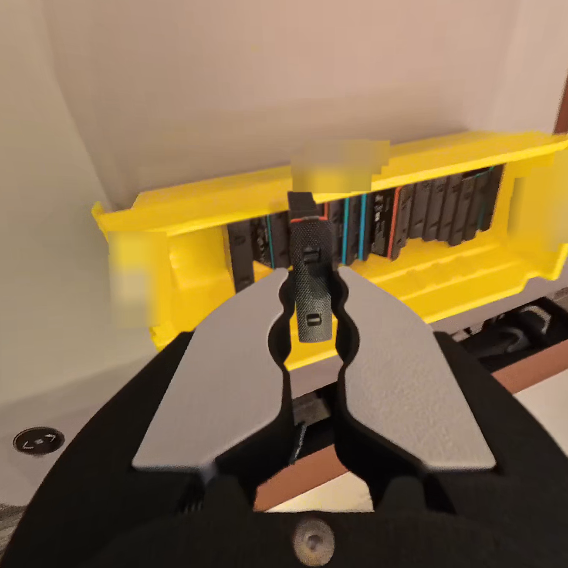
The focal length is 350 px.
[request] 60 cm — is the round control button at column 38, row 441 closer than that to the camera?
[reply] yes
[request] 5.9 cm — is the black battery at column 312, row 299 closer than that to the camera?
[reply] no
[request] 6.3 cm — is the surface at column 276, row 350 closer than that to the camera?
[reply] no
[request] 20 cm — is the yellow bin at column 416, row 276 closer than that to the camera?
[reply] no
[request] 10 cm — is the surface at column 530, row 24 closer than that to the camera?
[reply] no
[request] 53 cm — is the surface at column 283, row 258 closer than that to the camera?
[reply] yes
